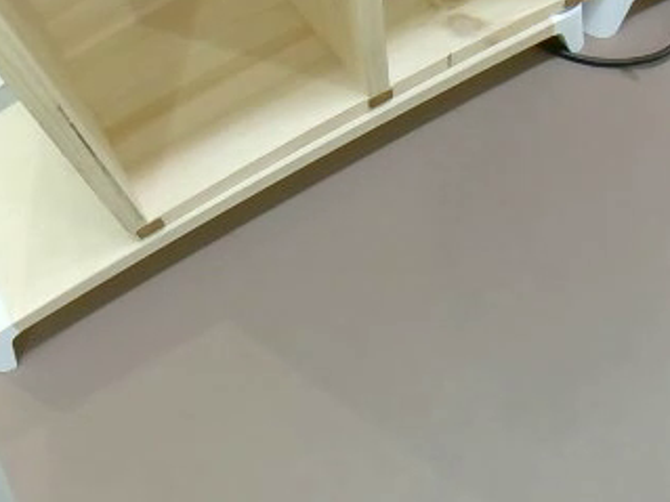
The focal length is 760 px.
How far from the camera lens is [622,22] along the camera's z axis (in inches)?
24.99

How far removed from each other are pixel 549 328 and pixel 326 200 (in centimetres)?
19.5

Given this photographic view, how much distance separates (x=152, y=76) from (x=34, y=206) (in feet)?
0.448

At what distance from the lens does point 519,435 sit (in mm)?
503

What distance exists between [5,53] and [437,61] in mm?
320

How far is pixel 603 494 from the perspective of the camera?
479mm

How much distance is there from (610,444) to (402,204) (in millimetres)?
235

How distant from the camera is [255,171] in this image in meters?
0.538

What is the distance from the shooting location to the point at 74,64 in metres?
0.582

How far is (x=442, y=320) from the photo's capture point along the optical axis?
1.782ft

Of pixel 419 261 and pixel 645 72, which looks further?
pixel 645 72

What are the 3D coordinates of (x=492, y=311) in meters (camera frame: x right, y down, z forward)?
(0.114, 0.043, 0.541)

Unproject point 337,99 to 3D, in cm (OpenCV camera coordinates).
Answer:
(0.2, -11.0, 54.6)

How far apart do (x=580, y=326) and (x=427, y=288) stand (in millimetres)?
116

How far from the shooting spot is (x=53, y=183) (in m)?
0.567

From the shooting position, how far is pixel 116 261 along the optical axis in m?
0.532

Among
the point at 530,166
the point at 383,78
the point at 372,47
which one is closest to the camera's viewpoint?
the point at 372,47

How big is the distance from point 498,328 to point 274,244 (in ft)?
0.591

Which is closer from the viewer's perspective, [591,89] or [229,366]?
[229,366]

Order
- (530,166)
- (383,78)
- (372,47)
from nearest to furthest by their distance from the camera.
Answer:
1. (372,47)
2. (383,78)
3. (530,166)

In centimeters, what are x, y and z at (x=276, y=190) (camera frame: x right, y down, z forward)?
(-4.6, -4.8, 59.9)

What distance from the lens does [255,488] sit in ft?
1.666

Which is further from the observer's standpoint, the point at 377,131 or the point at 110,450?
the point at 377,131
